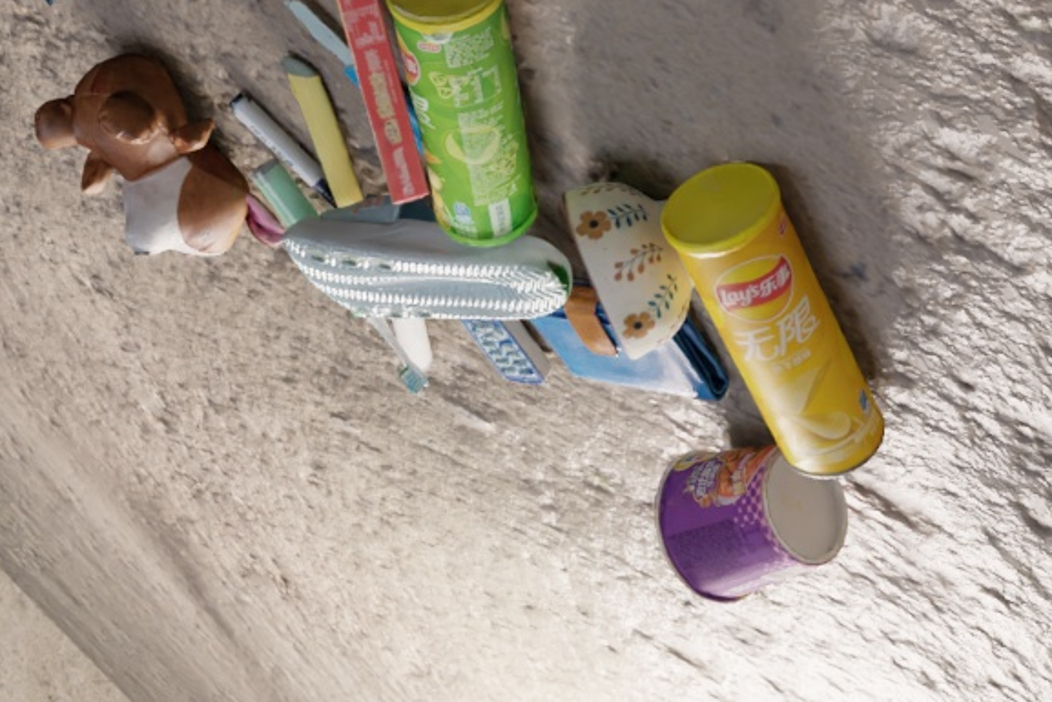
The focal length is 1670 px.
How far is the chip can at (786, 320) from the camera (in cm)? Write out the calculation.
Opposite edges: (703, 169), (854, 471)
Actual size across the line of sight ~ 20.6 cm
Apparent size = sqrt((854 - 703)**2 + (471 - 169)**2) = 338 px
Distance = focal length * actual size / apparent size = 1670 * 20.6 / 338 = 101.8 cm
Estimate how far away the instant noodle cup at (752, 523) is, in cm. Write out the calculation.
Opposite edges: (657, 521), (847, 521)
Actual size across the line of sight ~ 13.4 cm
Apparent size = 847 - 657 = 190 px
Distance = focal length * actual size / apparent size = 1670 * 13.4 / 190 = 117.8 cm
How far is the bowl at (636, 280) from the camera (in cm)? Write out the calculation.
Opposite edges: (602, 181), (663, 344)
Actual size across the line of sight ~ 10.9 cm
Apparent size = sqrt((663 - 602)**2 + (344 - 181)**2) = 174 px
Distance = focal length * actual size / apparent size = 1670 * 10.9 / 174 = 104.6 cm
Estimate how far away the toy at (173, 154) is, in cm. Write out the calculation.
Opposite edges: (113, 57), (271, 245)
Actual size across the line of sight ~ 19.8 cm
Apparent size = sqrt((271 - 113)**2 + (245 - 57)**2) = 246 px
Distance = focal length * actual size / apparent size = 1670 * 19.8 / 246 = 134.4 cm
